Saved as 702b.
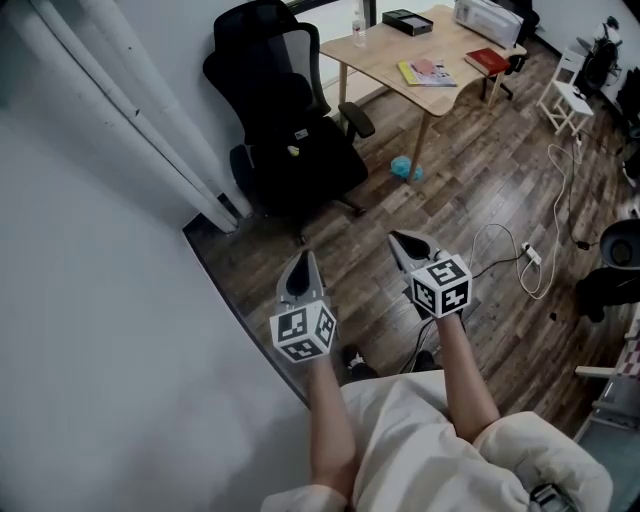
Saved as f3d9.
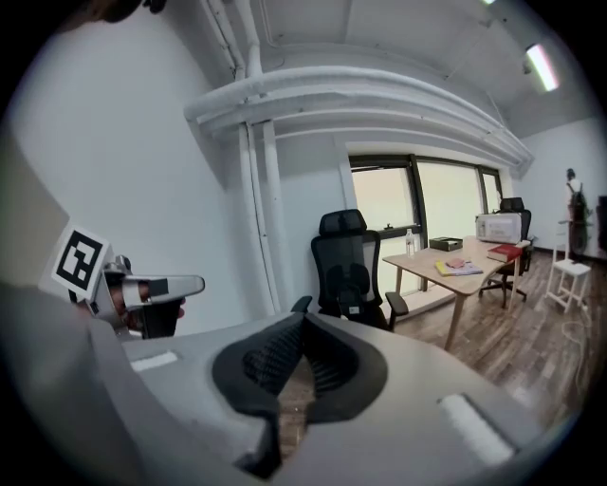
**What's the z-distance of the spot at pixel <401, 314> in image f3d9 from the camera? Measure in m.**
0.582

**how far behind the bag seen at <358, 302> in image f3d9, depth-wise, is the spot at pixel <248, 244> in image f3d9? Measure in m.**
0.261

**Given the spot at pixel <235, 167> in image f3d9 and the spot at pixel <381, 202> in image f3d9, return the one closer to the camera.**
spot at pixel <235, 167> in image f3d9

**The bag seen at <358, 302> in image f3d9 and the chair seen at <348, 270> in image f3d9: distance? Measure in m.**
0.246

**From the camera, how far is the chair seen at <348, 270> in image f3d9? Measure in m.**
1.031

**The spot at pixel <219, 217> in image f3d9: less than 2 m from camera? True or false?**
true

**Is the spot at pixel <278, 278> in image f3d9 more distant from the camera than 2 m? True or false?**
false

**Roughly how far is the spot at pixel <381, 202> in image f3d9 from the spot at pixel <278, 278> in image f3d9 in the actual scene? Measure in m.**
1.370

